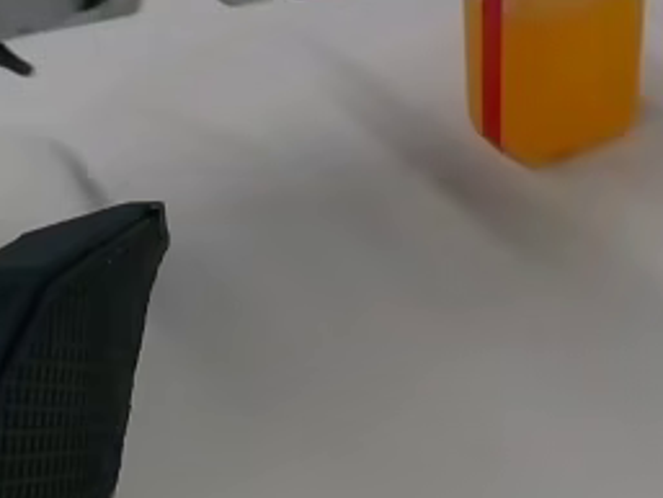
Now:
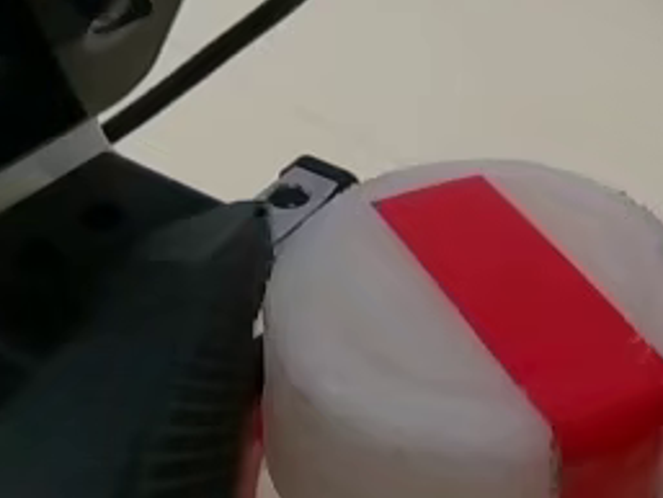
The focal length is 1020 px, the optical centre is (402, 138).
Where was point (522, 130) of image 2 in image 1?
out of view
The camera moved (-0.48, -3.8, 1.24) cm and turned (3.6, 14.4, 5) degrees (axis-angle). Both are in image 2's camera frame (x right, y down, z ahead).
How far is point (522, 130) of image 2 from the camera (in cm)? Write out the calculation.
Same point in image 1: out of view, so can't triangulate
Estimated depth ~ 47.1 cm
